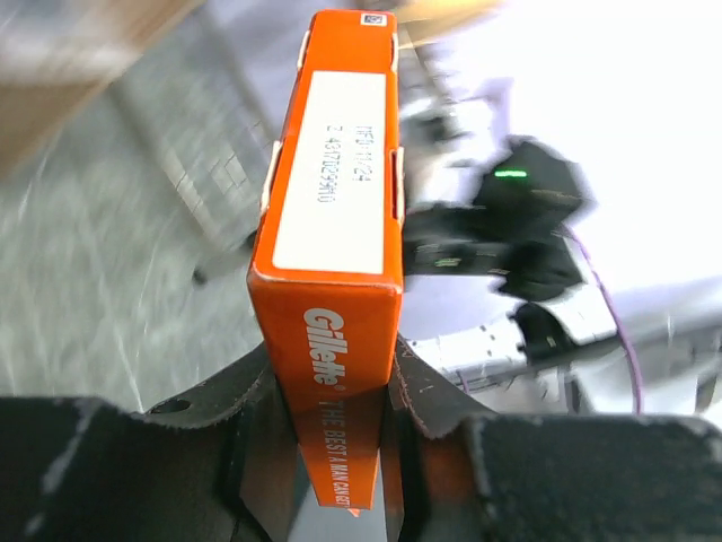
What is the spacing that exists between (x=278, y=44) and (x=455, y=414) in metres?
0.864

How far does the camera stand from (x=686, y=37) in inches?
26.19

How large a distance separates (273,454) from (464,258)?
279 millimetres

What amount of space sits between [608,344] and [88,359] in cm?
58.3

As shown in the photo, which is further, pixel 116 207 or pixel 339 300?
pixel 116 207

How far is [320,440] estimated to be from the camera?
0.416 ft

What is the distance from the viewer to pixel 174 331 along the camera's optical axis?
53.8 cm

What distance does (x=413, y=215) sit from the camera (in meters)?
0.286

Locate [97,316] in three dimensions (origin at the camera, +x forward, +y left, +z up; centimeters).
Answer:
(46.2, 27.6, -4.5)

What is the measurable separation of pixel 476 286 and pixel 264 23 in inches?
25.26

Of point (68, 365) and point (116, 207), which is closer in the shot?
point (68, 365)

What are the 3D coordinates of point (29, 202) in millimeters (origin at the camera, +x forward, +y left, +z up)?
(442, 334, 72)

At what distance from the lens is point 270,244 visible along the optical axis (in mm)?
73

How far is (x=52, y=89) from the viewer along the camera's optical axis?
36.7 cm

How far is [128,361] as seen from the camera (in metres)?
0.473

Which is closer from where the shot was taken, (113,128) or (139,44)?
(139,44)

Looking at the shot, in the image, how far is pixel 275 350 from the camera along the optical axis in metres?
0.084

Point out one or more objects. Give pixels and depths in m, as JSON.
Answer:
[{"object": "flat orange cardboard razor pack", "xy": [336, 171], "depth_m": 0.084}]
